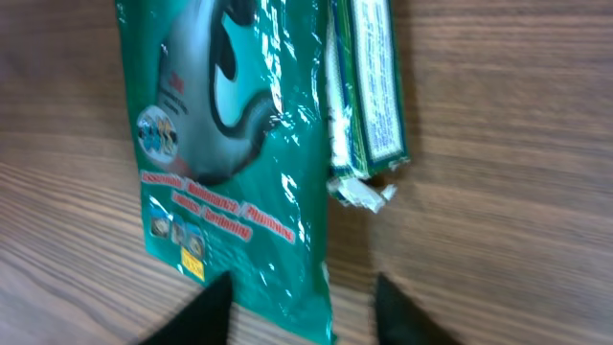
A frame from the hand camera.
lateral/vertical alignment correction for the packet near (224, 56)
[m] Return JSON. Count right and down as positive. -> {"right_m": -0.030, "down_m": -0.062}
Along the tool's pointing axis, how far past the tip is the packet near (224, 56)? [m] Return JSON. -> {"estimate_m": 0.052}
